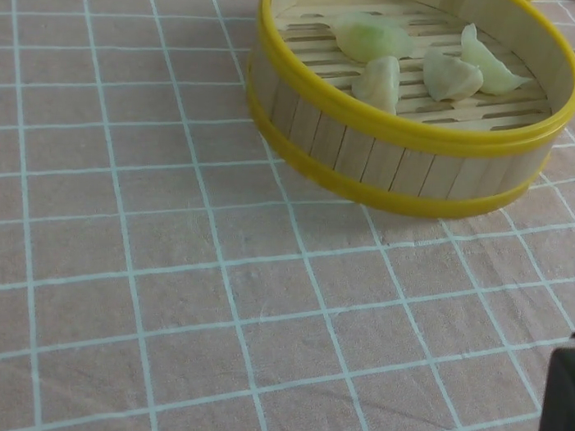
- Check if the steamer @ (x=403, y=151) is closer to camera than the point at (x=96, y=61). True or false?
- true
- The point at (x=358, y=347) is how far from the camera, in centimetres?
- It's 39.1 centimetres away.
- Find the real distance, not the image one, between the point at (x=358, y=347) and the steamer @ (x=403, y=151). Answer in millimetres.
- It comes to 119 millimetres.
